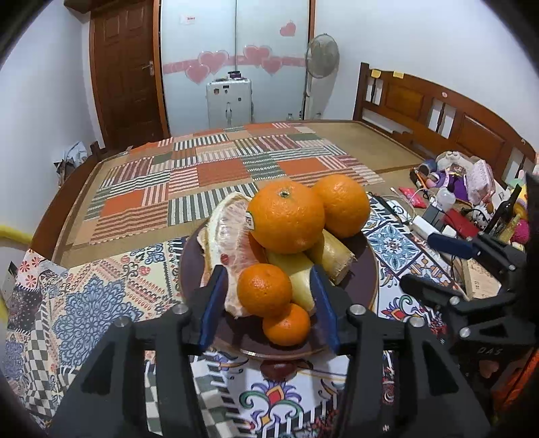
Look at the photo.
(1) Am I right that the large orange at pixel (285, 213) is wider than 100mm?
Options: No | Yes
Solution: No
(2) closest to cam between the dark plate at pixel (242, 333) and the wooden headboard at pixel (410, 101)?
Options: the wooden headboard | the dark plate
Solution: the dark plate
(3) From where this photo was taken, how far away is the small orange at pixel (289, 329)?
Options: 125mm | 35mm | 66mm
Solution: 125mm
